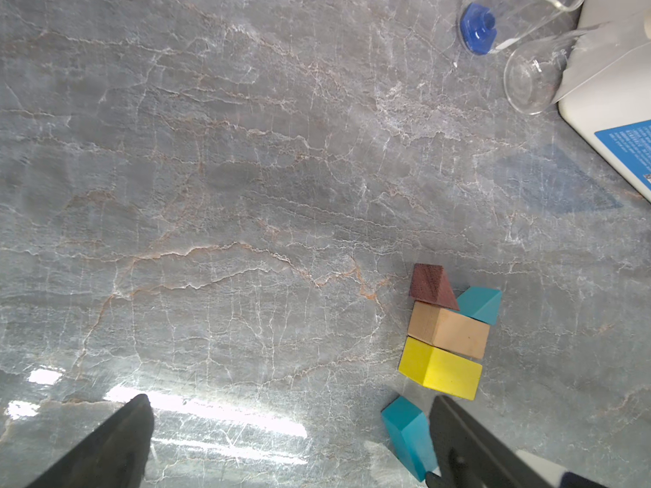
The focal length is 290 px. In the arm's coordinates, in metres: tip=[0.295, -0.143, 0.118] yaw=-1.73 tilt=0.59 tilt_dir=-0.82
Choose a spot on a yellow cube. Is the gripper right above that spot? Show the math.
Yellow cube: pixel (432, 367)
Going straight down, the gripper lands at: (226, 325)
Gap right in the picture ≈ 0.153 m
Gap up in the picture ≈ -0.038 m
Picture right, in the arm's axes = (cos(yaw), sin(yaw)) = (cos(-1.73), sin(-1.73)) = (-0.159, -0.987)
Picture up, in the arm's axes = (-sin(yaw), cos(yaw)) = (0.987, -0.159)
Move = gap right × picture right + gap up × picture up = 0.153 × (-0.159, -0.987) + (-0.038) × (0.987, -0.159) = (-0.062, -0.145) m
Goal = tip + move = (0.295, -0.143) + (-0.062, -0.145) = (0.233, -0.288) m
Distance to move = √((-0.062)² + (-0.145)²) = 0.158 m
Lined up (within 0.02 m)? 0.158 ≥ 0.02, so no
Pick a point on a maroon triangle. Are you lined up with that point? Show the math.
Maroon triangle: pixel (430, 289)
Going straight down, the gripper lands at: (226, 325)
Gap right in the picture ≈ 0.158 m
Gap up in the picture ≈ 0.018 m
Picture right, in the arm's axes = (cos(yaw), sin(yaw)) = (cos(-1.73), sin(-1.73)) = (-0.159, -0.987)
Picture up, in the arm's axes = (-sin(yaw), cos(yaw)) = (0.987, -0.159)
Move = gap right × picture right + gap up × picture up = 0.158 × (-0.159, -0.987) + 0.018 × (0.987, -0.159) = (-0.007, -0.159) m
Goal = tip + move = (0.295, -0.143) + (-0.007, -0.159) = (0.288, -0.302) m
Distance to move = √((-0.007)² + (-0.159)²) = 0.159 m
Lined up (within 0.02 m)? 0.159 ≥ 0.02, so no
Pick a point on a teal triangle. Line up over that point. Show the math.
Teal triangle: pixel (478, 301)
Going straight down, the gripper lands at: (226, 325)
Gap right in the picture ≈ 0.214 m
Gap up in the picture ≈ 0.005 m
Picture right, in the arm's axes = (cos(yaw), sin(yaw)) = (cos(-1.73), sin(-1.73)) = (-0.159, -0.987)
Picture up, in the arm's axes = (-sin(yaw), cos(yaw)) = (0.987, -0.159)
Move = gap right × picture right + gap up × picture up = 0.214 × (-0.159, -0.987) + 0.005 × (0.987, -0.159) = (-0.029, -0.212) m
Goal = tip + move = (0.295, -0.143) + (-0.029, -0.212) = (0.266, -0.355) m
Distance to move = √((-0.029)² + (-0.212)²) = 0.214 m
Lined up already (within 0.02 m)? 0.214 ≥ 0.02, so no
